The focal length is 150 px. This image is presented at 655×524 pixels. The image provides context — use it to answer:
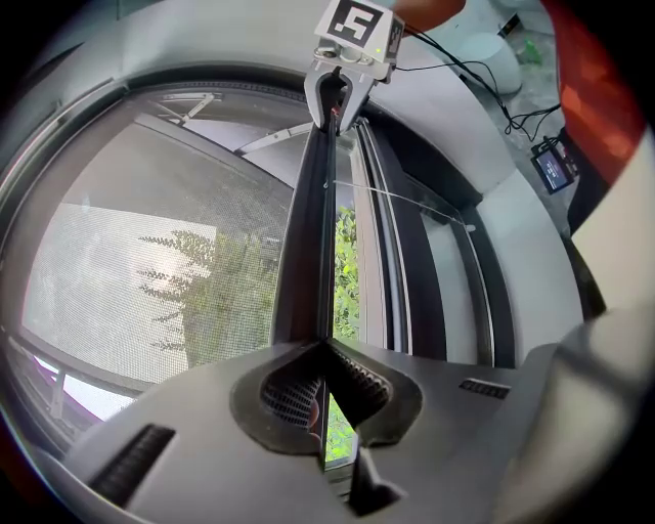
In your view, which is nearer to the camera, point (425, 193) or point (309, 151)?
point (309, 151)

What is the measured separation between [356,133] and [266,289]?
1.548ft

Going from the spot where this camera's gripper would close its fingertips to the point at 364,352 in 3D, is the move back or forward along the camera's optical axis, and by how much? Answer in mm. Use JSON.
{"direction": "back", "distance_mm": 31}

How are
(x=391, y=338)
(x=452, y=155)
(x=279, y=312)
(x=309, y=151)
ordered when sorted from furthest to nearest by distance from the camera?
1. (x=452, y=155)
2. (x=309, y=151)
3. (x=391, y=338)
4. (x=279, y=312)

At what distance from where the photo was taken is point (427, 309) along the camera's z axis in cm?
14.7

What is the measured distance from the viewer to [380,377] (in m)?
0.057

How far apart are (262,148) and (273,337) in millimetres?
537

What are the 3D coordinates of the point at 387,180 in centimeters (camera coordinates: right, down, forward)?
(9.1, -11.9, 20.8)

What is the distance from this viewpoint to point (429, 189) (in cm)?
53.7

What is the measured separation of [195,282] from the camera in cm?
32.0

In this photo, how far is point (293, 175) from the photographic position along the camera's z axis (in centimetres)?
51.0

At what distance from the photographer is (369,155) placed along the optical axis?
0.829 feet

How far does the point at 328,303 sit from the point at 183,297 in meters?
0.386

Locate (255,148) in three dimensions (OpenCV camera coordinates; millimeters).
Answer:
(-225, -355, 405)

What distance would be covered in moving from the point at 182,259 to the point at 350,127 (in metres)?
0.463

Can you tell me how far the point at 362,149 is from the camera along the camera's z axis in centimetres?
27.1

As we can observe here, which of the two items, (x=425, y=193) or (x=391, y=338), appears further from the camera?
(x=425, y=193)

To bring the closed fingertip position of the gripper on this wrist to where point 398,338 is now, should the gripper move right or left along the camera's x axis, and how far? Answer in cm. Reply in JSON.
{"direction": "right", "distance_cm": 6.1}

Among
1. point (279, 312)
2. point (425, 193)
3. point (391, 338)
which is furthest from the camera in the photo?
point (425, 193)

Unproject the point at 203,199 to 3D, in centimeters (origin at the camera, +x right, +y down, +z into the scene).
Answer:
(-35.8, -18.0, 36.5)

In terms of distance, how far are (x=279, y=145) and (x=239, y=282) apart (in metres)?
0.428

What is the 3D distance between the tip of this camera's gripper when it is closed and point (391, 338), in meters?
0.069

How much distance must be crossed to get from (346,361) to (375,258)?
13.1cm

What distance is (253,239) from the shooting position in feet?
1.430

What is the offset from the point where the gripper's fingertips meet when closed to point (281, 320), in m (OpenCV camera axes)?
(-0.041, -0.008, 0.001)

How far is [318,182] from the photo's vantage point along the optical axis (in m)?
0.161

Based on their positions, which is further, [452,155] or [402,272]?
[452,155]
